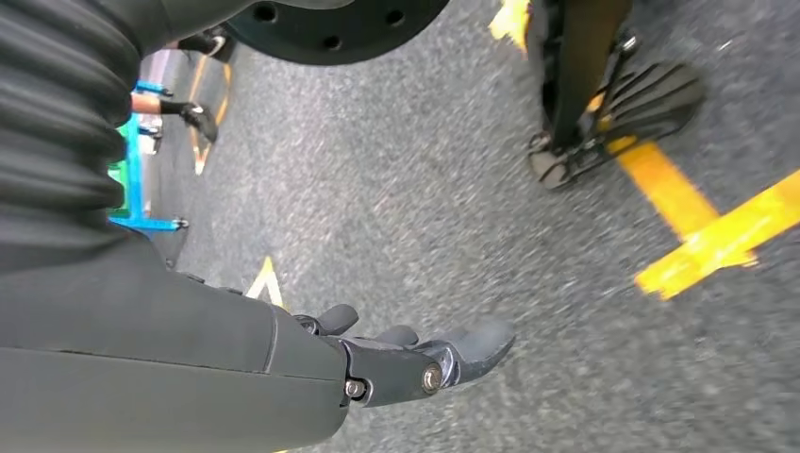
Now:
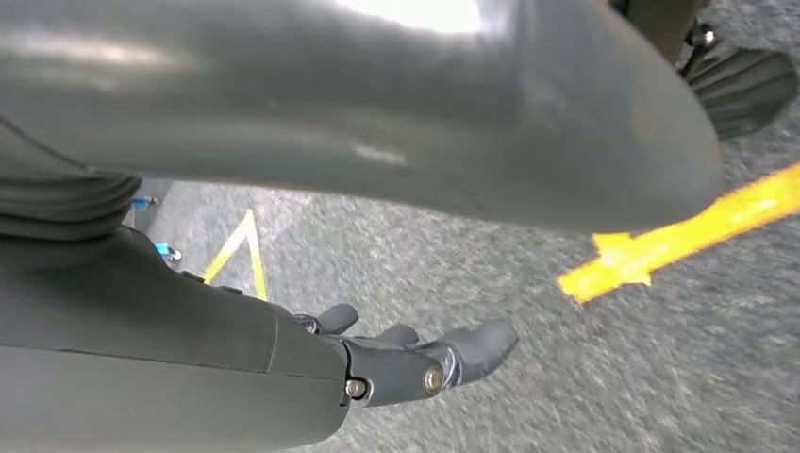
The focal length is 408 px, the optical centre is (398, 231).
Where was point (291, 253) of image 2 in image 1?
[315, 295]
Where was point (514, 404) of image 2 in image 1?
[603, 431]
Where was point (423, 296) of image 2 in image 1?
[470, 319]
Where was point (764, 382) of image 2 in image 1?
out of view
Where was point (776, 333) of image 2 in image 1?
out of view
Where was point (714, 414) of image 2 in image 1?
out of view
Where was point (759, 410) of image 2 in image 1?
out of view
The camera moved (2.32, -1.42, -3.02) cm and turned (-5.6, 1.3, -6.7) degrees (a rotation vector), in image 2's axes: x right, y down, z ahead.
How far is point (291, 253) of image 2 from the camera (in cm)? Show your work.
In image 1: (315, 295)
Lens distortion: small
With the camera's turn undone = (315, 295) rotated by (5.6, -1.3, 6.7) degrees = (302, 244)
Parallax in x = 302 − 291 = 11 px
Pixels from centre = 302 − 398 = -96 px
Depth = (focal length × move right − pixels from centre × move ahead) / parallax = (408 × 2.32 − (-96) × (-3.02)) / 11 = (946.56 − 289.92) / 11 = 656.64 / 11 = 59.7 cm
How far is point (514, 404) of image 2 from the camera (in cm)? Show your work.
In image 1: (603, 431)
Lens distortion: small
With the camera's turn undone = (603, 431) rotated by (5.6, -1.3, 6.7) degrees = (562, 402)
Parallax in x = 562 − 514 = 48 px
Pixels from centre = 562 − 398 = 164 px
Depth = (focal length × move right − pixels from centre × move ahead) / parallax = (408 × 2.32 − 164 × (-3.02)) / 48 = (946.56 − (-495.28)) / 48 = 1441.84 / 48 = 30.0 cm
